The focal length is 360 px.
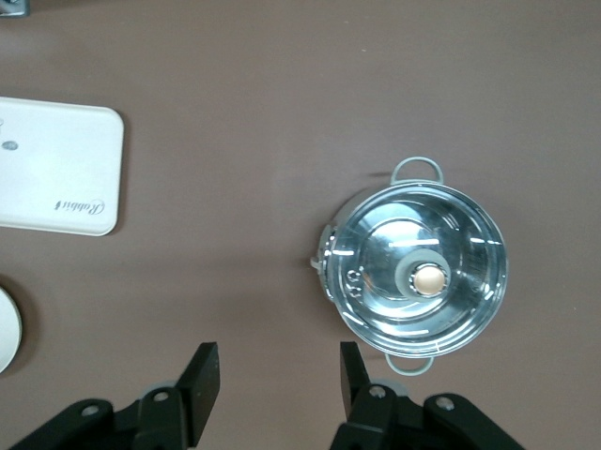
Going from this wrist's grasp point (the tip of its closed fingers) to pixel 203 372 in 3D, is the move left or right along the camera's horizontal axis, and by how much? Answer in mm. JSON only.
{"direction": "left", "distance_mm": 26}

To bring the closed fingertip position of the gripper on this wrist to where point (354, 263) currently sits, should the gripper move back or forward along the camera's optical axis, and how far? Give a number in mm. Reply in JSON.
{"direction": "forward", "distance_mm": 406}

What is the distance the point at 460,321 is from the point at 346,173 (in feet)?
0.949

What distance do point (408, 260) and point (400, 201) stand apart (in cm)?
14.3

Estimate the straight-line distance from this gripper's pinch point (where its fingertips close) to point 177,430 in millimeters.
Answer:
75

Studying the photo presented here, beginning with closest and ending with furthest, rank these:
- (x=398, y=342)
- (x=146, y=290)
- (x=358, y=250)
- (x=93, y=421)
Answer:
(x=93, y=421) < (x=398, y=342) < (x=358, y=250) < (x=146, y=290)

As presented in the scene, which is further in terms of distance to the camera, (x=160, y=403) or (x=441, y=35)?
(x=441, y=35)

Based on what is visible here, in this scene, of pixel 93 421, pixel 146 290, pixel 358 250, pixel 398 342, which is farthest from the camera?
pixel 146 290

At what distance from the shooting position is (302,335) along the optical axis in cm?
63.5

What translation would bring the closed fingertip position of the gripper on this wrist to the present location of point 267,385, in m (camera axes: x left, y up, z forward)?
(0.053, -0.224, 0.479)

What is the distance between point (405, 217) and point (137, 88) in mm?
507

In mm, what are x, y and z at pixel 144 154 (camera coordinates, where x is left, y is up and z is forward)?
(274, 125, 625)

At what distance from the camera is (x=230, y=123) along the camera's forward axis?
24.28 inches

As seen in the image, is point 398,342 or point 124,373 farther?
point 124,373

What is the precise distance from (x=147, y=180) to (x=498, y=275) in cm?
57.3

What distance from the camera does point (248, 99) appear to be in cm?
61.3

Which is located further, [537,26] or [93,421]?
[537,26]

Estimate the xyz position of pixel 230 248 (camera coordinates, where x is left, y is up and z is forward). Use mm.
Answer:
(125, -39, 630)

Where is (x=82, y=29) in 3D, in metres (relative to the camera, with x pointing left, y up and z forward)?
(0.378, 0.338, 0.616)

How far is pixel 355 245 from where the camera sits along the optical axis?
1.914 ft

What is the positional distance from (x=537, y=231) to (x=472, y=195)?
4.97 inches

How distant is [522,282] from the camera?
2.025 feet

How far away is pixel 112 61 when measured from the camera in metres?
0.617

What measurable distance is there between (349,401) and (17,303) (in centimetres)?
74.8

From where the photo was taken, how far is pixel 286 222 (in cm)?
62.4

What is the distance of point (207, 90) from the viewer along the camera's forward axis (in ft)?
2.016

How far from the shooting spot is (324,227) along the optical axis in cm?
62.3
